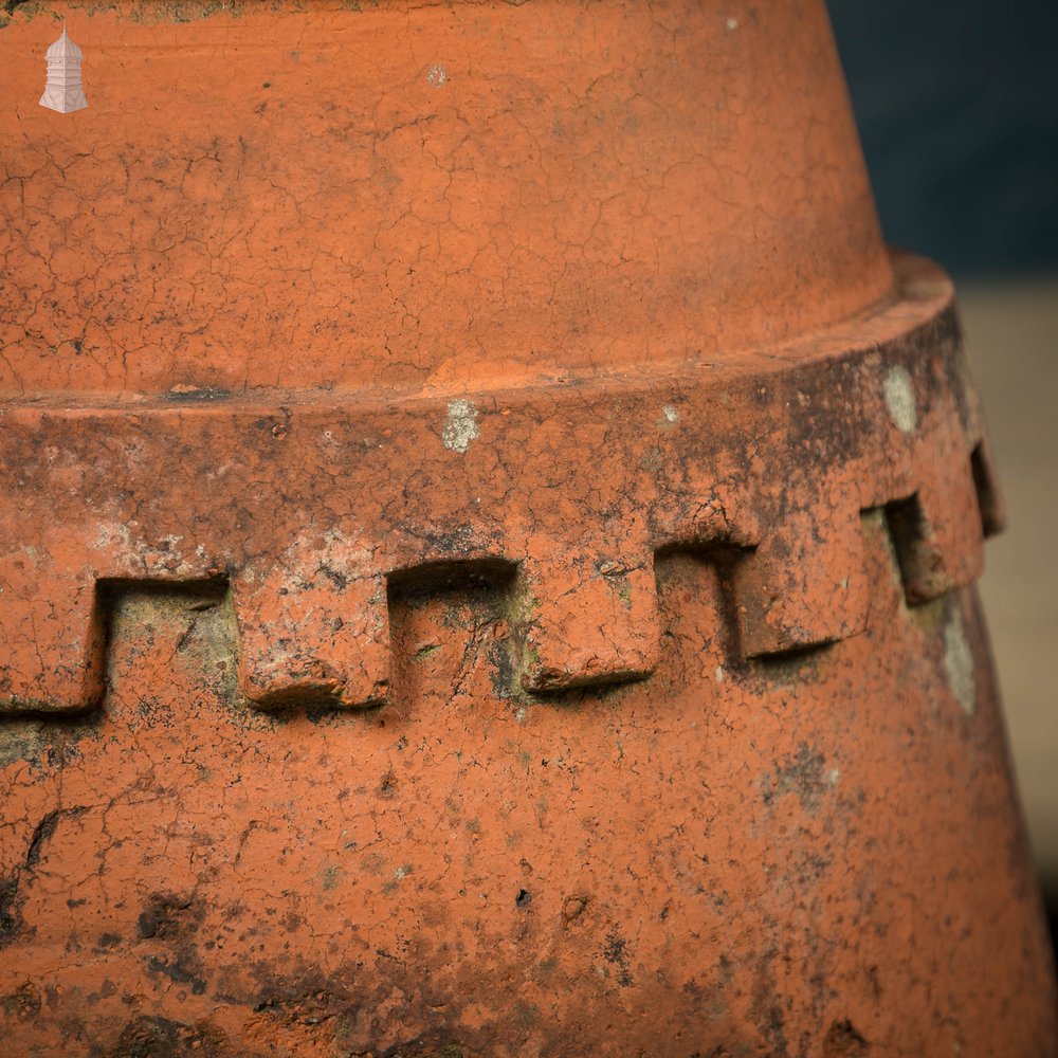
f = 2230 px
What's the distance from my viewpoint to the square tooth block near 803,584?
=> 51.2 centimeters
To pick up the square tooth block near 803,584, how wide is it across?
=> 3.1 centimeters
